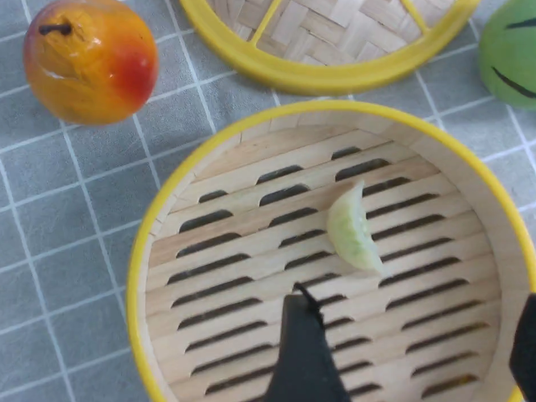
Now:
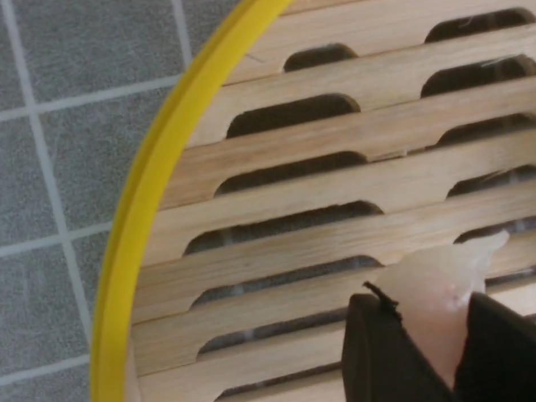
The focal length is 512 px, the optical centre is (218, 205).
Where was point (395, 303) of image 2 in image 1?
on the gripper
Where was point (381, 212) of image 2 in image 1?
[249, 257]
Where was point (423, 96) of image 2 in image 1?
[260, 206]
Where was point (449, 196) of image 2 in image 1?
[279, 246]
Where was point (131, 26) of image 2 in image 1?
[130, 194]
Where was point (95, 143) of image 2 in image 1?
[118, 247]
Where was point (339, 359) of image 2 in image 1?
[240, 333]
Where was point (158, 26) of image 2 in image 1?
[142, 192]
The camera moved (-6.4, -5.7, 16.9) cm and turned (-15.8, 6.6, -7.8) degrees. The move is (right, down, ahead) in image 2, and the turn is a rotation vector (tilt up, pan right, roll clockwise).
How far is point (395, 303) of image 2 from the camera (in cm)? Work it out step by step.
Match in image 1: it moves with the camera, so can't triangulate
Depth by eye ≈ 11.0 cm
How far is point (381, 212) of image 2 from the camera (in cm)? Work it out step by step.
Match in image 1: (249, 257)
Lens distortion: small
Corrected for the turn = (249, 257) rotated by (15.8, -6.6, 7.8) degrees = (192, 115)
Disparity in x = 192 − 381 = -189 px
Pixels from centre = 192 − 218 = -26 px
Depth = (focal length × move right − pixels from centre × move ahead) / disparity = (512 × (-6.4) − (-26) × 16.9) / (-189) = (-3276.8 − (-439.4)) / (-189) = -2837.4 / (-189) = 15.0 cm
